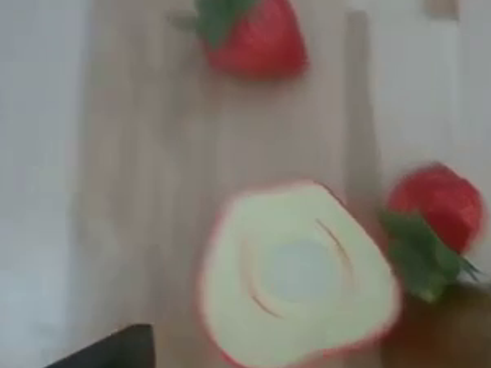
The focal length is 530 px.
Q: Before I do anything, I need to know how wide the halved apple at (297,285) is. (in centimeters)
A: 5.3 centimeters
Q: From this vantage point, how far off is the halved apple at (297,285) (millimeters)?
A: 146 millimeters
